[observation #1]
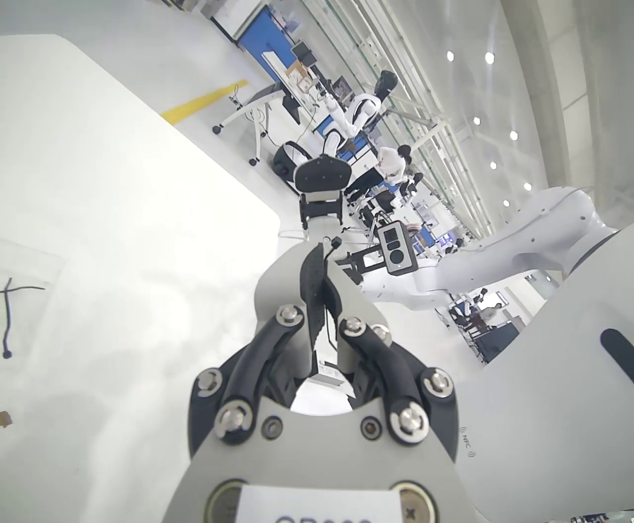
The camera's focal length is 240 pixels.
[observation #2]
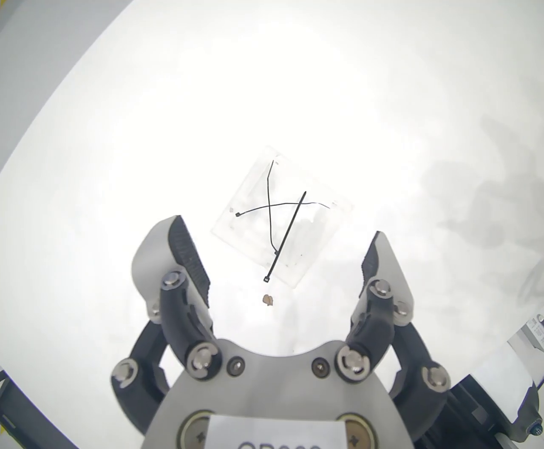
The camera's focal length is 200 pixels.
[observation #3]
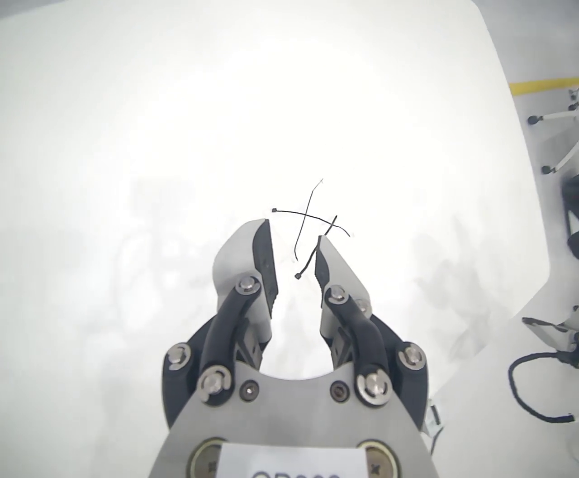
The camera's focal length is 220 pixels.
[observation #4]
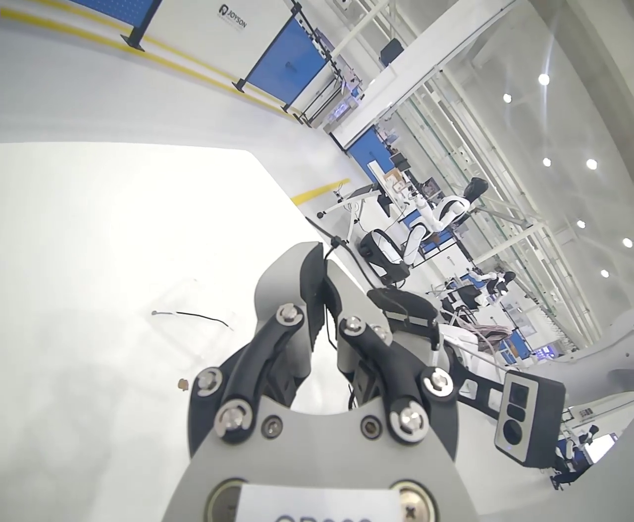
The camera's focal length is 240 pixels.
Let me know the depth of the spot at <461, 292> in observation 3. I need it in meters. roughly 0.32m
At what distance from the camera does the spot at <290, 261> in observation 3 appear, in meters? roughly 0.24m
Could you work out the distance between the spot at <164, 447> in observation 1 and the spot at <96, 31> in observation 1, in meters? roughly 2.73m
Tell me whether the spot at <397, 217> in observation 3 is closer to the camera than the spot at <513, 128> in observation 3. yep
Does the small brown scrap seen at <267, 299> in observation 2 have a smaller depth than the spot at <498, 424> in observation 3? yep
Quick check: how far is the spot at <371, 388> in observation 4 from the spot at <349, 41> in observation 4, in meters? roughly 5.67m
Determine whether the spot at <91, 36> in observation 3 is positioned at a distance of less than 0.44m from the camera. yep
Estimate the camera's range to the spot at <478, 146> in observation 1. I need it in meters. roughly 4.78m
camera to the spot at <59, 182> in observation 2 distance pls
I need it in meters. roughly 0.23m
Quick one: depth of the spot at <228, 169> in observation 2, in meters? roughly 0.21m
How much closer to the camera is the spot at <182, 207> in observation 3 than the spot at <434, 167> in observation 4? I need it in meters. 5.20m
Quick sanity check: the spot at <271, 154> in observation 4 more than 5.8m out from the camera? nope
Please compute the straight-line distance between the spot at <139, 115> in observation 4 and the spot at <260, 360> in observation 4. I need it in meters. roughly 1.95m
